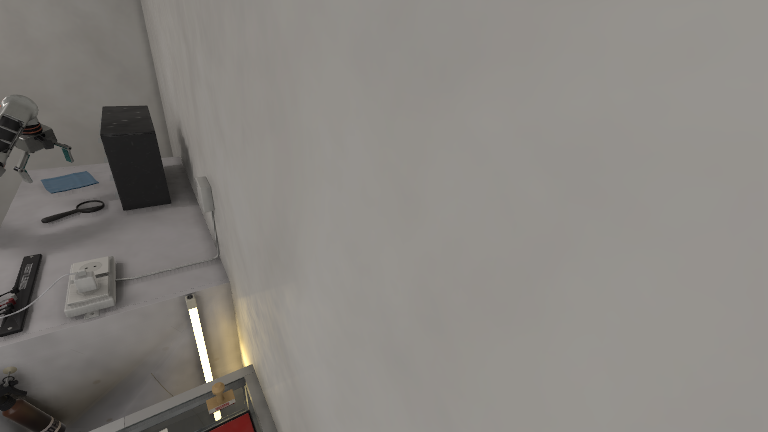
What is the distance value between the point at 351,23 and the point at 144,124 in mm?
1418

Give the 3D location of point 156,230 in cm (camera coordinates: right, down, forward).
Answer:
(-81.8, 5.2, 122.0)

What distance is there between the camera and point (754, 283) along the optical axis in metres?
0.086

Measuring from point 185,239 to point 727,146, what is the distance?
136.0cm

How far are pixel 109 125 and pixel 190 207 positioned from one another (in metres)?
0.393

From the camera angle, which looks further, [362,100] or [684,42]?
[362,100]

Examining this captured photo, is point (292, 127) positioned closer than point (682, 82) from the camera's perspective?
No

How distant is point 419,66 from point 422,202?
0.070m

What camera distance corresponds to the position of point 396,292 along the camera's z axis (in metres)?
0.233

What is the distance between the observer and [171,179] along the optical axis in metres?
1.571

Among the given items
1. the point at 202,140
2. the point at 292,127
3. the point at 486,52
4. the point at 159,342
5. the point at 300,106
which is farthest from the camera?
the point at 159,342

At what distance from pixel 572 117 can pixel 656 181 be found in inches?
1.26

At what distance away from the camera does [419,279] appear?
20.7 centimetres

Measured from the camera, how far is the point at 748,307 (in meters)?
0.088

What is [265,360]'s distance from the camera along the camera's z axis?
772 mm

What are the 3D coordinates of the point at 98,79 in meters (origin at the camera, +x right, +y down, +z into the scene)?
(-1.712, -0.818, 2.035)

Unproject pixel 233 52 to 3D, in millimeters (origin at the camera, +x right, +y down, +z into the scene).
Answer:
(-207, -225, 466)

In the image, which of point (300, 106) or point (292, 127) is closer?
point (300, 106)

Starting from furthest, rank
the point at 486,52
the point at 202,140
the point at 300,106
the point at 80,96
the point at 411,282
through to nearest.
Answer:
1. the point at 80,96
2. the point at 202,140
3. the point at 300,106
4. the point at 411,282
5. the point at 486,52

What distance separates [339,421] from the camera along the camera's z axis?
39.9cm

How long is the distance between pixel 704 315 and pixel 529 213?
0.059m

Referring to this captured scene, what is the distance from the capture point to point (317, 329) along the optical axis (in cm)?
39.9

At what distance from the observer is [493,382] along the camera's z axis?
6.75 inches
